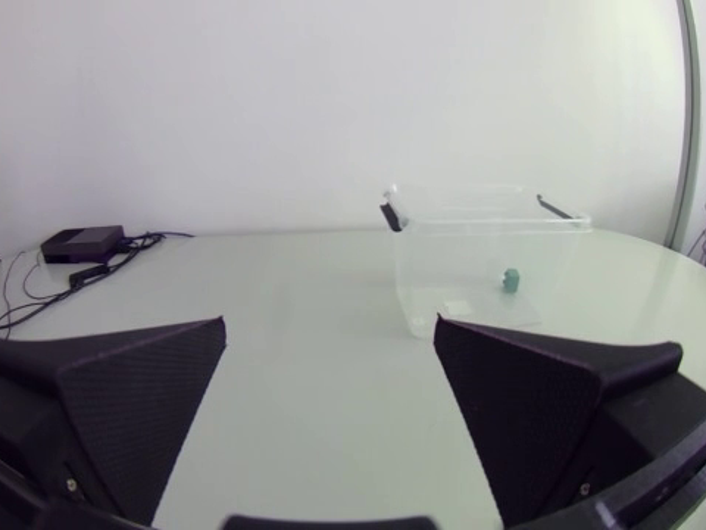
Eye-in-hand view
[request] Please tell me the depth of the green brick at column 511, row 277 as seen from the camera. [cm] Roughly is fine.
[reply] 45
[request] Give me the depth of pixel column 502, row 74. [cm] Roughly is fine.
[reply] 68
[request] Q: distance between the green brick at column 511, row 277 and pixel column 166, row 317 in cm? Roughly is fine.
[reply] 53
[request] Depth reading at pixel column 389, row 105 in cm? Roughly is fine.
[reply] 70
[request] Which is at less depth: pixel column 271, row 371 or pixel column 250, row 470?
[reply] pixel column 250, row 470
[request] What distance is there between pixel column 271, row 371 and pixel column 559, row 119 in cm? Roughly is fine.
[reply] 94
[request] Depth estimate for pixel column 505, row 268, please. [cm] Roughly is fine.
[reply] 43
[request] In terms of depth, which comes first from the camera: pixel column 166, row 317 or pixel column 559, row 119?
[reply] pixel column 166, row 317
